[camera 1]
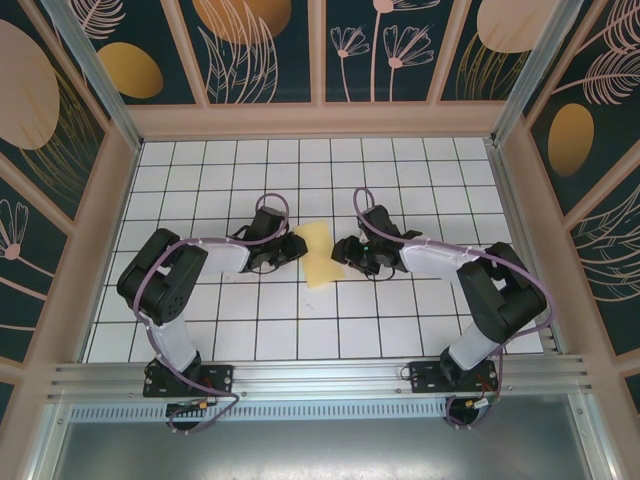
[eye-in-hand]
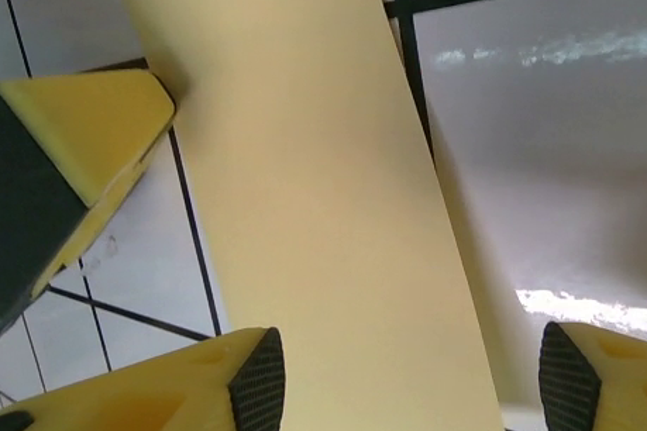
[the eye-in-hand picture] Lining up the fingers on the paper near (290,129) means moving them 32 mm to the left and 11 mm up.
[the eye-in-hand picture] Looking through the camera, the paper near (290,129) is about 148 mm away.
